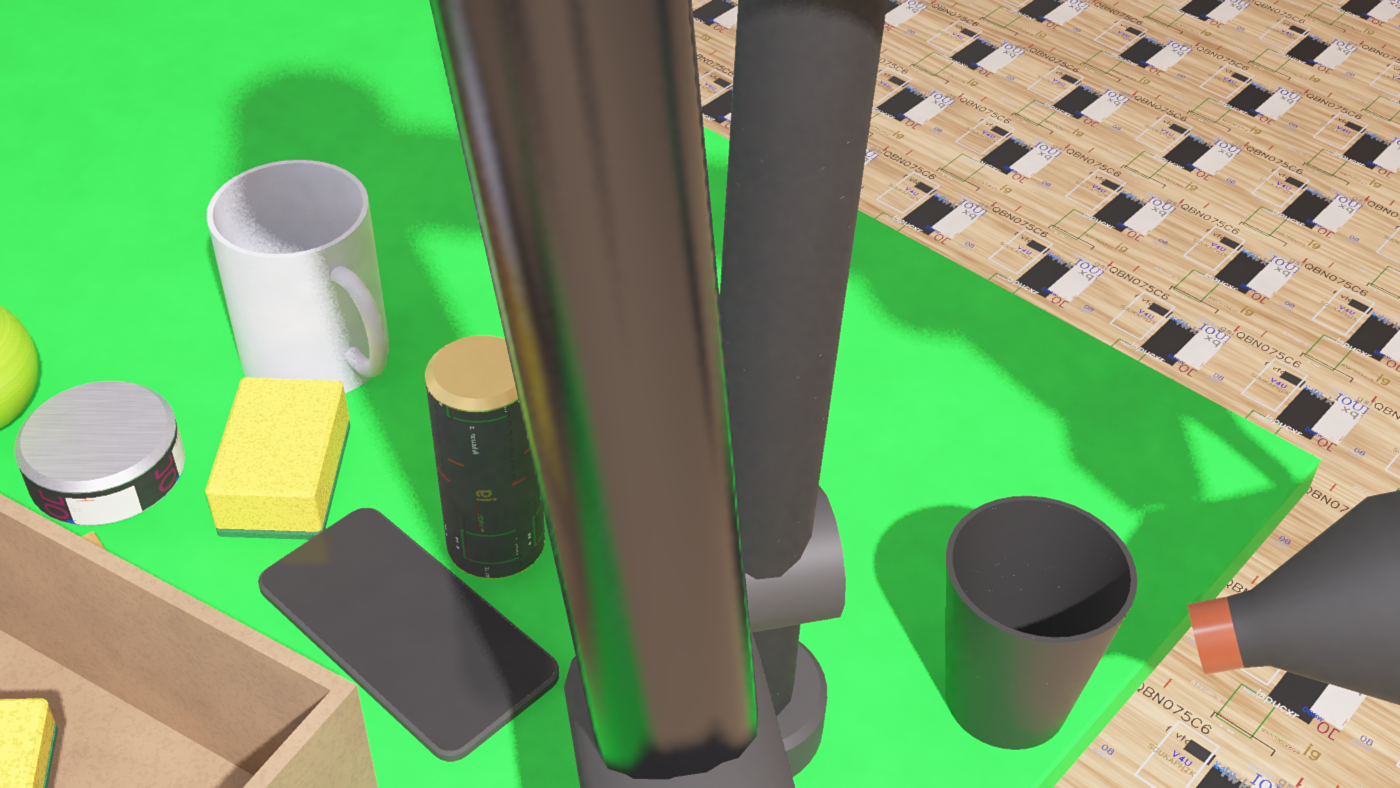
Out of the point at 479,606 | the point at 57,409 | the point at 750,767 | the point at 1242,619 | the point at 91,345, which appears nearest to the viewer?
the point at 750,767

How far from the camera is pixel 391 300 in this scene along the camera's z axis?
3.386ft

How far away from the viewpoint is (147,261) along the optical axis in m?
1.053

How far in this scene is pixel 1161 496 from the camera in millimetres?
928

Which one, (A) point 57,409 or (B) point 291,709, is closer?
(B) point 291,709

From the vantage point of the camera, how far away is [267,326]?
0.927 m

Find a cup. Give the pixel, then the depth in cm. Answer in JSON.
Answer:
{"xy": [1032, 592], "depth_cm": 81.8}

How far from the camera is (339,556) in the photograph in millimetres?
872

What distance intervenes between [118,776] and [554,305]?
0.486 m

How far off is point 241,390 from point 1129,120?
189.7cm

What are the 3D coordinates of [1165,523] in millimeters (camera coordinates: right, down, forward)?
(259, 72, 914)

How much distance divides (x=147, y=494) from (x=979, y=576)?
44.7 centimetres

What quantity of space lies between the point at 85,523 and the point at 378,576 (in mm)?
167

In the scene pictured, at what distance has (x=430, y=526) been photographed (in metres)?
0.899

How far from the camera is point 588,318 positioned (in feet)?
1.338

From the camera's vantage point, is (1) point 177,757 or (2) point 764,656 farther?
(1) point 177,757

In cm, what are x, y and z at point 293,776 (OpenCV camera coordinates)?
(-16.3, 15.4, 65.9)

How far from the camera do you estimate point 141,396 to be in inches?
36.06

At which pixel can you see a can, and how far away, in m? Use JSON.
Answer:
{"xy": [100, 453], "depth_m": 0.884}
